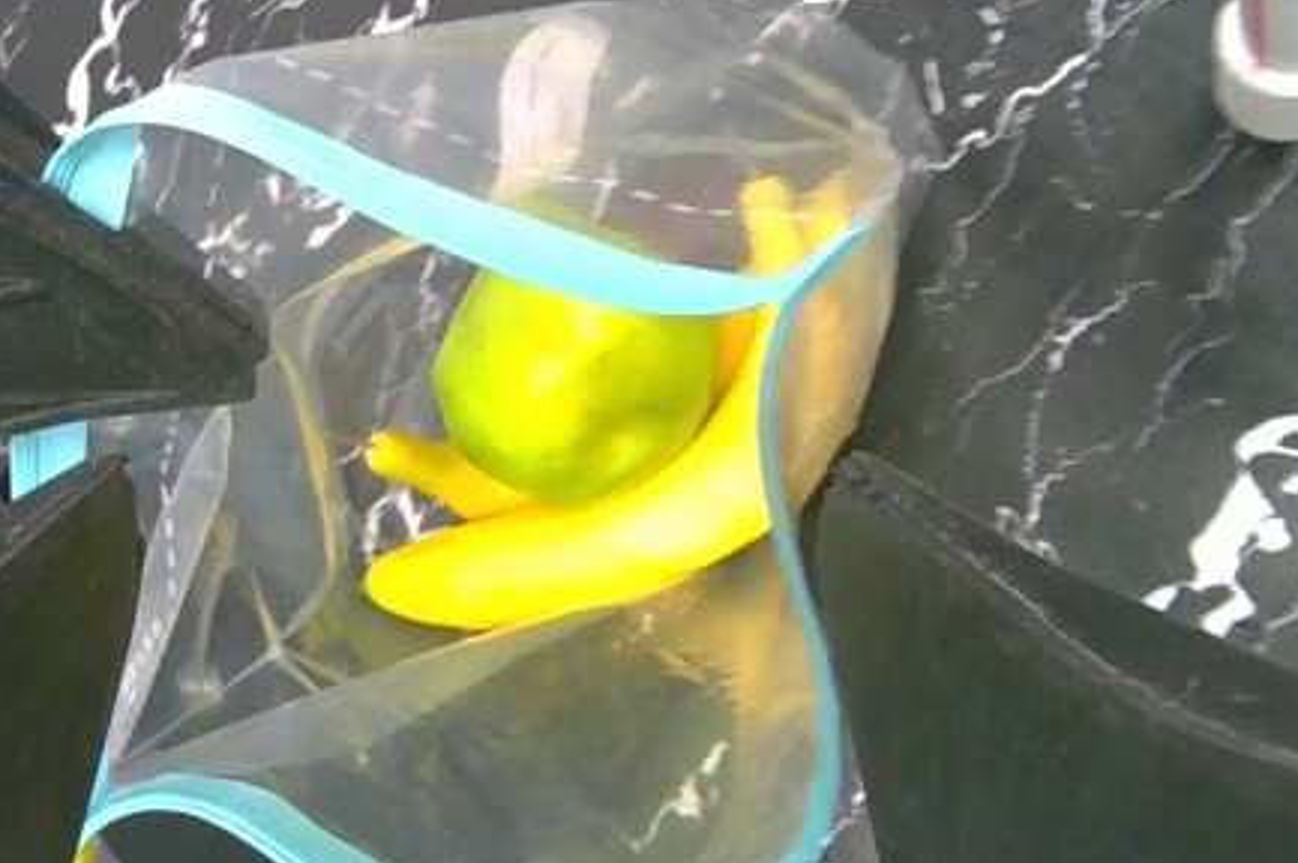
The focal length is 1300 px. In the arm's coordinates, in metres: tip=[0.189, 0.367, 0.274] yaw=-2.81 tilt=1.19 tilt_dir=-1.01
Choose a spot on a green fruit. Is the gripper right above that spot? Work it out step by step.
Green fruit: at (571, 376)
Going straight down, the gripper lands at: (931, 583)
Offset right in the picture ≈ -0.061 m
Offset up in the picture ≈ 0.047 m
Picture right, in the arm's axes = (cos(yaw), sin(yaw)) = (cos(-2.81), sin(-2.81)) = (-0.946, -0.326)
Picture up, in the arm's axes = (-sin(yaw), cos(yaw)) = (0.326, -0.946)
Move = offset right × picture right + offset up × picture up = -0.061 × (-0.946, -0.326) + 0.047 × (0.326, -0.946) = (0.073, -0.025) m
Goal = tip + move = (0.189, 0.367) + (0.073, -0.025) = (0.262, 0.342) m
Length of the move = √(0.073² + (-0.025)²) = 0.077 m
Lined up (within 0.02 m)? 0.077 ≥ 0.02, so no
